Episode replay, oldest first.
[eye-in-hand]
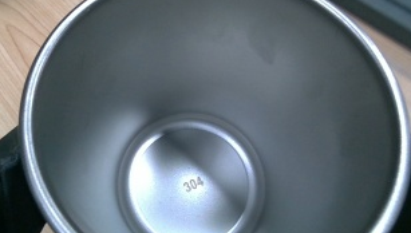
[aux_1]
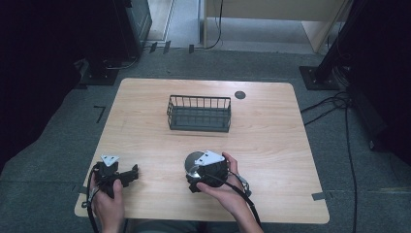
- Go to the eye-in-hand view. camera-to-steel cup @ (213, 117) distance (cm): 11
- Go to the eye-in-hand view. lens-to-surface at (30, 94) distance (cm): 6
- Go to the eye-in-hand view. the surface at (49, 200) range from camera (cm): 6
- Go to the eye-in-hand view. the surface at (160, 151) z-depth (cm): 11
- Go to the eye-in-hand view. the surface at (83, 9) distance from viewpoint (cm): 7
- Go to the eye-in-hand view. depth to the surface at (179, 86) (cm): 10
